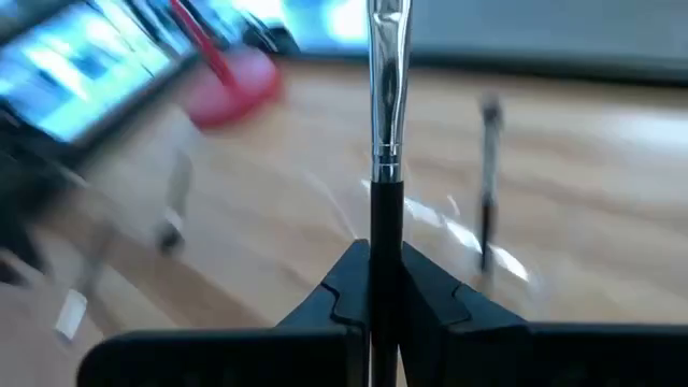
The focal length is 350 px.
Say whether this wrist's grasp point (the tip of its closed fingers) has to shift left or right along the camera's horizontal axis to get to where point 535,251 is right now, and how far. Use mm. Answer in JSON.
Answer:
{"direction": "right", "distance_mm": 120}

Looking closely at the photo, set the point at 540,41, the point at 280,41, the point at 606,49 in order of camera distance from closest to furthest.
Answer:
the point at 606,49 → the point at 540,41 → the point at 280,41

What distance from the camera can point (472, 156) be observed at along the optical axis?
1.043 feet

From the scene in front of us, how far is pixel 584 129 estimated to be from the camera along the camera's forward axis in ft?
0.98

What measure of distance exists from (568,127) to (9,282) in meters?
0.48

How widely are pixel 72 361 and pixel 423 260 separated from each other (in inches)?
14.40

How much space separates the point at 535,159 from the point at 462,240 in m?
0.10

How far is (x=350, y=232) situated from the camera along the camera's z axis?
11.97 inches

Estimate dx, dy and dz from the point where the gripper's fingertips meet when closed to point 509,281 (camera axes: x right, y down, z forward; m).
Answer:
(0.098, 0.041, 0.129)

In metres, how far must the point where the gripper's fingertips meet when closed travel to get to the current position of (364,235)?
0.19

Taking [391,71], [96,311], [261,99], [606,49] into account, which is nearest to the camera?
[391,71]

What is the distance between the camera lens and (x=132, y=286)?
341mm

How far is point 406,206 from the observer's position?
0.30m

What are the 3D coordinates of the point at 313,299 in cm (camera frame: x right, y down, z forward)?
(-0.7, 2.1, 6.8)

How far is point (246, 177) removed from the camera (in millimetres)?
396

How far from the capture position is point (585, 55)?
0.37 meters

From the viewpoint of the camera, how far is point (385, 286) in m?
0.09

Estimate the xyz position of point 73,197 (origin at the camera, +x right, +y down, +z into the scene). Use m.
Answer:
(-0.386, 0.005, 0.480)

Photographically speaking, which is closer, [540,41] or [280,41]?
[540,41]

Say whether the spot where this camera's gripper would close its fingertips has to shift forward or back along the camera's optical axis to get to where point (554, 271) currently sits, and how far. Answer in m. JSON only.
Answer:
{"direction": "forward", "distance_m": 0.124}

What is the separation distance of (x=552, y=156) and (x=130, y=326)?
39.8 centimetres

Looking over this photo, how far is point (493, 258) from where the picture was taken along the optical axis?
0.824 feet

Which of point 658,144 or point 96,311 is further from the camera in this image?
point 96,311

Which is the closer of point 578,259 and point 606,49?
point 578,259

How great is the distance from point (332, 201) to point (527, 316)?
0.19 meters

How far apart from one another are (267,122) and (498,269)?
0.33 metres

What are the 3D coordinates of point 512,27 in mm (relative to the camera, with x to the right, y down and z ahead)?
(206, -212, 442)
